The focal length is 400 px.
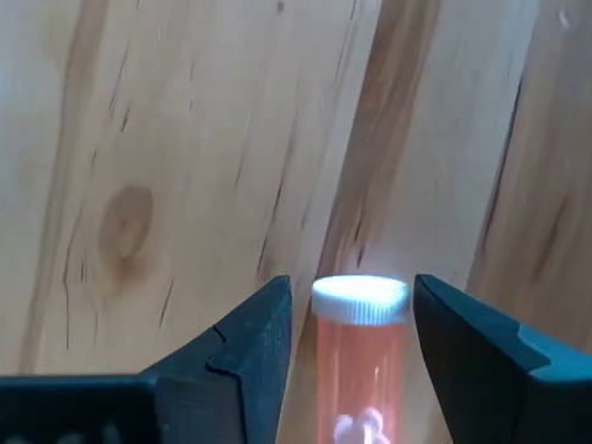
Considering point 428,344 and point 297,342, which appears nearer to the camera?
point 428,344

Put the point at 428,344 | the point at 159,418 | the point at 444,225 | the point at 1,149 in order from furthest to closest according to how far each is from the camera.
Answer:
the point at 1,149 → the point at 444,225 → the point at 428,344 → the point at 159,418

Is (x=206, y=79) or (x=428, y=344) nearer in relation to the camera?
(x=428, y=344)

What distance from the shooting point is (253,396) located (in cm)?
6.5

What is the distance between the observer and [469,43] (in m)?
0.11

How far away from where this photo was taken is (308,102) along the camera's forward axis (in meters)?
0.12

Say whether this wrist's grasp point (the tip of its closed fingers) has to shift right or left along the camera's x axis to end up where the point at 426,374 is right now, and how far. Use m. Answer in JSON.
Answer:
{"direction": "right", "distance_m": 0.022}

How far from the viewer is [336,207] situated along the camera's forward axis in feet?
0.40

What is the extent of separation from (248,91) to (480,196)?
0.08 m

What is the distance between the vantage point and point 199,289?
0.13m

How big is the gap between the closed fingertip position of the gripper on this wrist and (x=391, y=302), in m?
0.009

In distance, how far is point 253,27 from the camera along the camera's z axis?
12.4 centimetres

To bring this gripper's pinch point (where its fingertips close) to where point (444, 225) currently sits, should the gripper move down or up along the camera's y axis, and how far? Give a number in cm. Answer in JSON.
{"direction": "up", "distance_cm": 1.8}

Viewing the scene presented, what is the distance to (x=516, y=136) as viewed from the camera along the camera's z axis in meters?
0.11

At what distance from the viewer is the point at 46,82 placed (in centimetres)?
13.8

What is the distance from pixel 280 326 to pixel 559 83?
0.10m

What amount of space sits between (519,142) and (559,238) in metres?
0.03

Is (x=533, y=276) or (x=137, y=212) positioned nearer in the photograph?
(x=533, y=276)

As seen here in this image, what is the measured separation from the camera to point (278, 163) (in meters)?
0.12

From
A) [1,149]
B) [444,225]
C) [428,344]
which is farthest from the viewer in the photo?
[1,149]

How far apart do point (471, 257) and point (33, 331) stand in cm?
14.7

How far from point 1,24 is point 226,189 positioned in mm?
97

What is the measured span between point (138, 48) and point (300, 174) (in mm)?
67

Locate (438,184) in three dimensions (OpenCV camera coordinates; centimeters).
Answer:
(4.2, -1.1, 11.5)

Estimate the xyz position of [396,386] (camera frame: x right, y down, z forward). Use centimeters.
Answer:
(3.0, 4.9, 11.7)

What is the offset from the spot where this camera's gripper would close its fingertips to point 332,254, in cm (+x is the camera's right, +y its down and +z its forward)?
(-0.6, -0.9, 1.4)

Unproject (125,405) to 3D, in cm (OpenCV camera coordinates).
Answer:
(-1.5, 1.6, 3.5)
